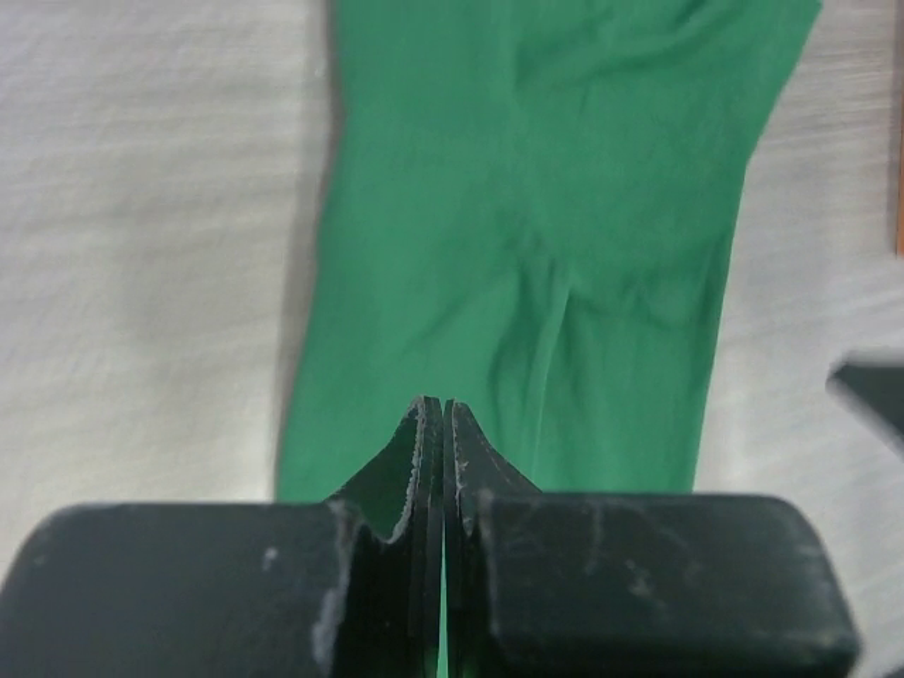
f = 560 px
### If the hand keeps moving straight where it points, how far until the fingertips are level with the green cloth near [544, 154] (centimetres)?
15.3 centimeters

### What lateral correction lines the TCP up with the green cloth (centimetres)?
4.8 centimeters to the right

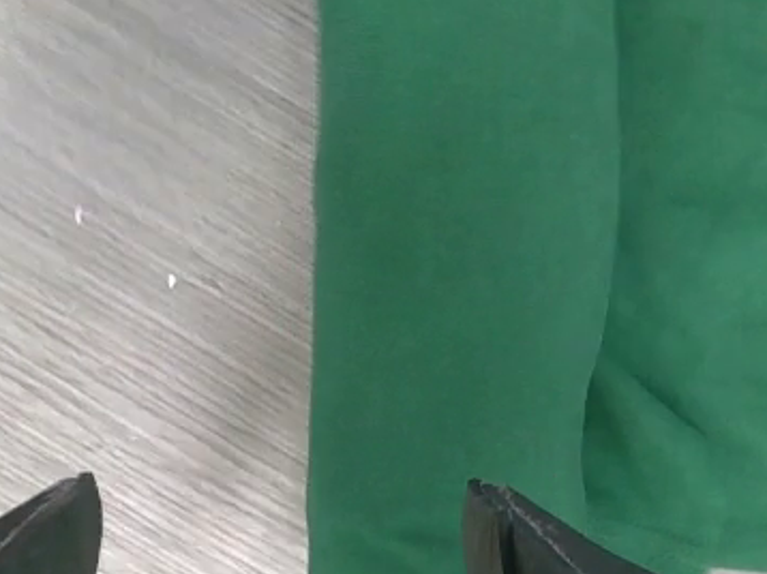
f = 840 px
### If the hand keeps moving straight where it points, how far until the fingertips are level with the green cloth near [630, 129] (centimetres)?
10.0 centimeters

### What lateral correction lines the TCP up with the green cloth (centimetres)?
8.3 centimeters to the right

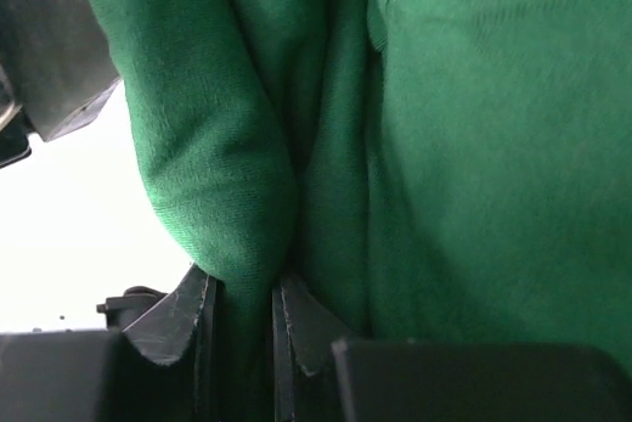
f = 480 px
### If the hand keeps moving straight where it points, how far until the fingertips are level with the green cloth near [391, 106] (centimetres)?
0.9 centimeters

### What lateral correction lines the TCP up with the green cloth (centimetres)?
3.4 centimeters to the right

